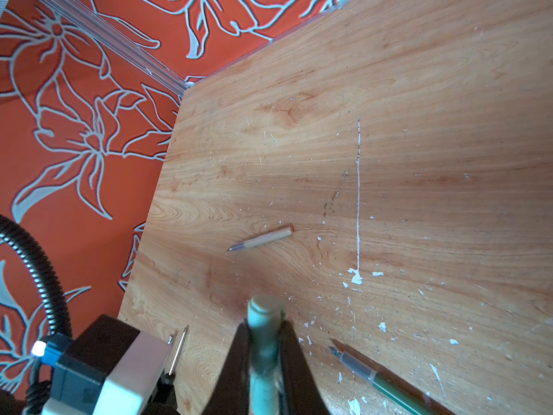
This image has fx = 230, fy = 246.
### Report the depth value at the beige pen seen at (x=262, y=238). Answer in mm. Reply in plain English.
325 mm from the camera.

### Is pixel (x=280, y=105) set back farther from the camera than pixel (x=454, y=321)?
yes

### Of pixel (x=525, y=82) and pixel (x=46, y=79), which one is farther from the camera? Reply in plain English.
The farther one is pixel (x=46, y=79).

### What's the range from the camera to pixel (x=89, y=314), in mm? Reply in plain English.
Depth: 561 mm.

